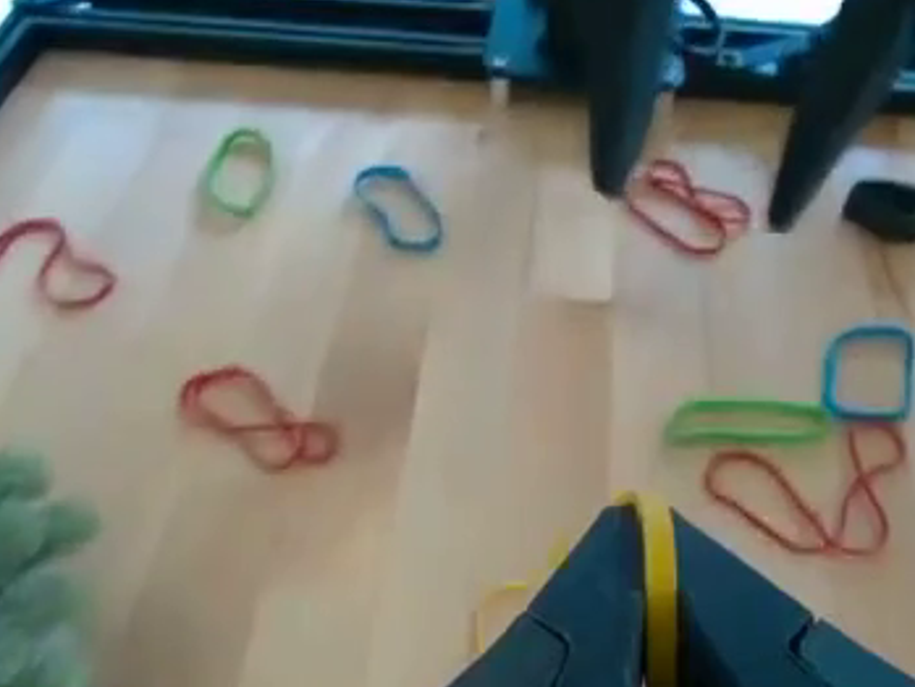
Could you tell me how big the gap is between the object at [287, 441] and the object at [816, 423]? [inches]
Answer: approximately 5.9 inches
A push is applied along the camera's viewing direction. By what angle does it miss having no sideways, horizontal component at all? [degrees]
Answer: approximately 40 degrees
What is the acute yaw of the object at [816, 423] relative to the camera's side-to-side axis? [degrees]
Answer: approximately 2 degrees
